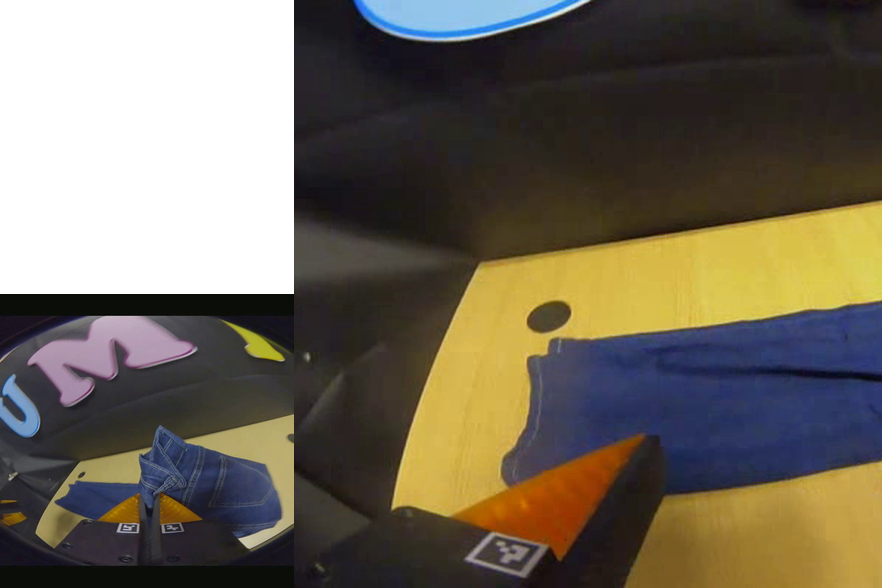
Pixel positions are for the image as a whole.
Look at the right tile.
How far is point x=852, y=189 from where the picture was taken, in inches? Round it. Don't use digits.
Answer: nineteen inches
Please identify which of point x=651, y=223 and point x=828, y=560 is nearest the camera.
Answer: point x=828, y=560
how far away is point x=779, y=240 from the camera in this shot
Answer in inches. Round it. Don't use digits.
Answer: twenty-one inches
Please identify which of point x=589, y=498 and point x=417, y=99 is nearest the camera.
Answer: point x=589, y=498
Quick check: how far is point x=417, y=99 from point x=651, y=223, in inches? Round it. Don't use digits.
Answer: thirteen inches
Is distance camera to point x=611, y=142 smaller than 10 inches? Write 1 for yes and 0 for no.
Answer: 0
